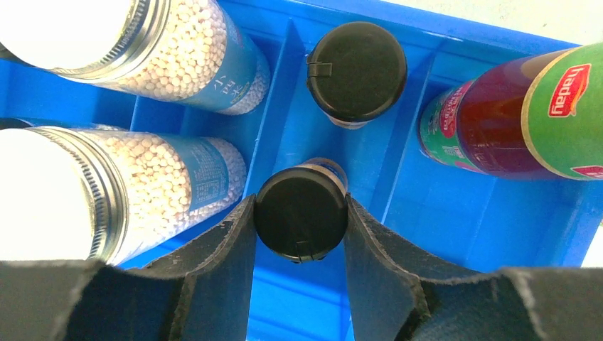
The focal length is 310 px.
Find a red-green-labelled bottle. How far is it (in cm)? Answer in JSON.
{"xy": [511, 127], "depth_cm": 10.4}
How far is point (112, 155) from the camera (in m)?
0.11
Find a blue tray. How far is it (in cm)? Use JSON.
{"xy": [493, 223], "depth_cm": 20.8}
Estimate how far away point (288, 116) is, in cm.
23.5
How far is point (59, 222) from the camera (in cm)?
9.6
